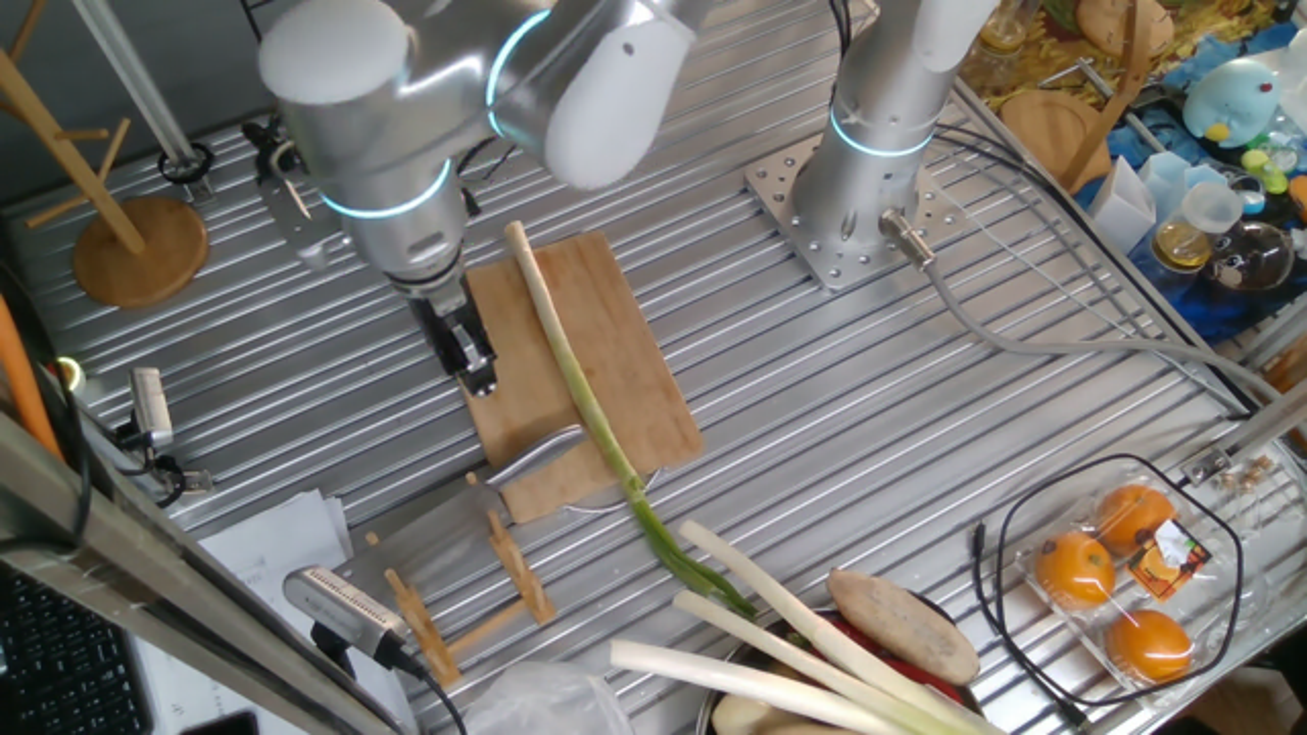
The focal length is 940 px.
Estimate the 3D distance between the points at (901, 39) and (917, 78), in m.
0.052
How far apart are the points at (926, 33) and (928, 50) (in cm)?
2.7
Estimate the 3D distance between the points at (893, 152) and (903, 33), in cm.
16.9
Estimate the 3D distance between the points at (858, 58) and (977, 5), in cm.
14.0
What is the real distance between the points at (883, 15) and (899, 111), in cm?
11.3
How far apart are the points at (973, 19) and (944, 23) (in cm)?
4.5
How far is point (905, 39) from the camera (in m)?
0.947
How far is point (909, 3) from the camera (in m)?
0.903
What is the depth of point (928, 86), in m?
0.999
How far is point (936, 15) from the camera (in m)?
0.893
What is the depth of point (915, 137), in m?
1.072
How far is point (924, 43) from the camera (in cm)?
93.6
